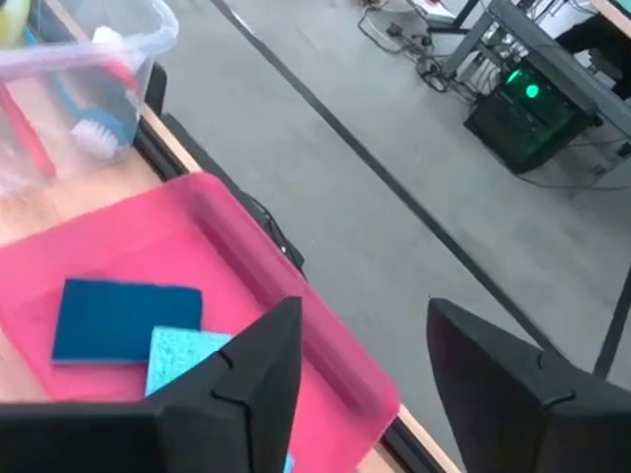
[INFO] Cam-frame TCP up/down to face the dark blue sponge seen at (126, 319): Down.
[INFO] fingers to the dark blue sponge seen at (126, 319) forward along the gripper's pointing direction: 19.2 cm.
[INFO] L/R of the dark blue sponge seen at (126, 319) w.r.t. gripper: Left.
